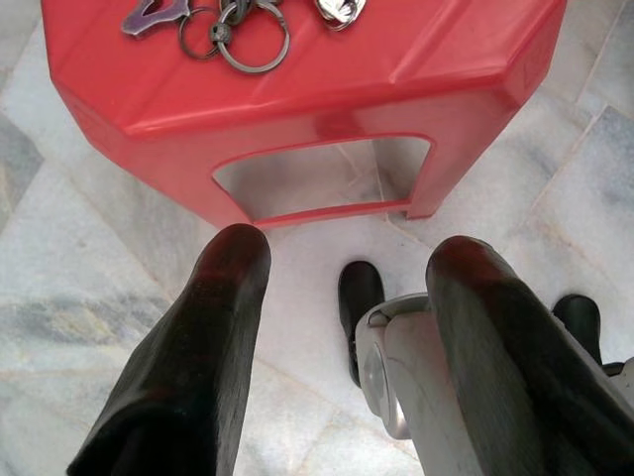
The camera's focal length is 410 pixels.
dist the marble floor tiles @ (90, 269) to the surface at (107, 342) in millimetres? No need to be exact. Write numbers in words.
Answer:
One hundred twenty-four millimetres
dist the surface at (564, 72) to the surface at (605, 95) in millimetres? No need to be exact. Write numbers in words.
Answer:
Seventy-three millimetres
dist the surface at (59, 376) to the surface at (28, 354) in millimetres? No need to be exact. Write numbers in words.
Answer:
Sixty-six millimetres
dist the surface at (399, 53) to the surface at (193, 86) in millimetres? No need to be exact. Write numbers in words.
Answer:
One hundred five millimetres
camera to the marble floor tiles @ (90, 269) distance pls
In millimetres, please. No need to be exact. Write numbers in words.
Answer:
Six hundred fifty-nine millimetres
